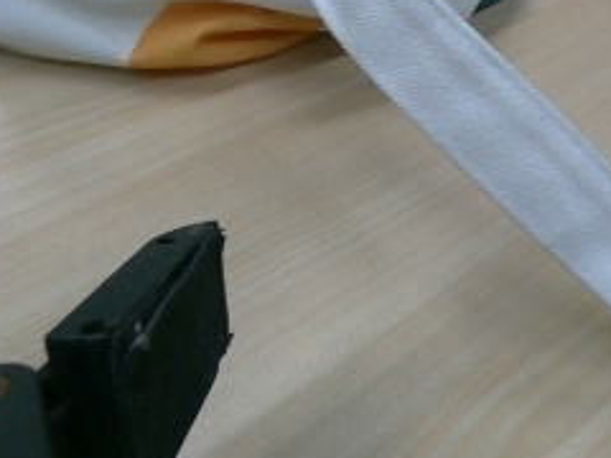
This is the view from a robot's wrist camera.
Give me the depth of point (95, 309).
74 mm
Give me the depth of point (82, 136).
182 mm
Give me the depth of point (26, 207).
166 mm
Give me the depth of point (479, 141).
132 mm
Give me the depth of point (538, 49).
220 mm
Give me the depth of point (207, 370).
92 mm
